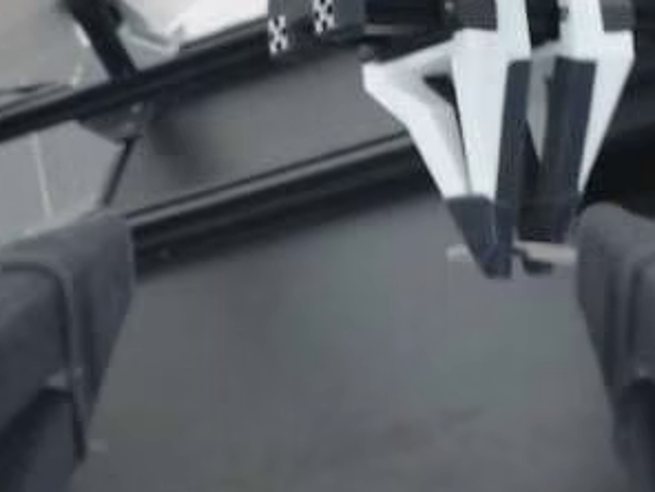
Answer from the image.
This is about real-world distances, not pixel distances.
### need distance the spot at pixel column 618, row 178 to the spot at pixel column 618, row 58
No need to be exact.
196 millimetres

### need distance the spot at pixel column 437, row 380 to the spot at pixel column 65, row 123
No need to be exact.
427 millimetres

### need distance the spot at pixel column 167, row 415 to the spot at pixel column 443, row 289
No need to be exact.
133 millimetres

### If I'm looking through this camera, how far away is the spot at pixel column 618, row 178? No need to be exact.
616 millimetres

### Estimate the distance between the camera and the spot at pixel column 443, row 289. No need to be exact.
607 millimetres

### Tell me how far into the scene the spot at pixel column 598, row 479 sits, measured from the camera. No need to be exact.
489 millimetres

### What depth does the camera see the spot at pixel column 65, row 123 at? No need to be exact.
908 millimetres

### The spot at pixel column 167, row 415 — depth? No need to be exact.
618 millimetres

